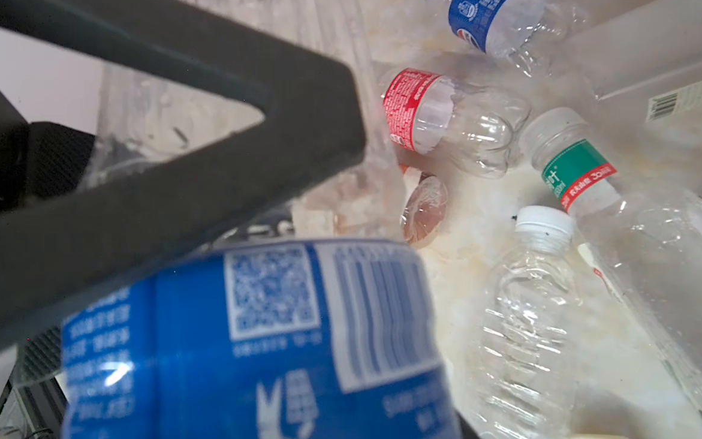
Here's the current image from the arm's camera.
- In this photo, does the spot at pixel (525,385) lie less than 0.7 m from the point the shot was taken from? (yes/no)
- Yes.
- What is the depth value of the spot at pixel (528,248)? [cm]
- 32.2 cm from the camera.
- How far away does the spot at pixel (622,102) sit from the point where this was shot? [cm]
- About 27.3 cm.
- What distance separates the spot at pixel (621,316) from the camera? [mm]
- About 293 mm.
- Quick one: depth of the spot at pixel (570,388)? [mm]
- About 296 mm.
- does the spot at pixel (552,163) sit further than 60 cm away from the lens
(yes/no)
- No.
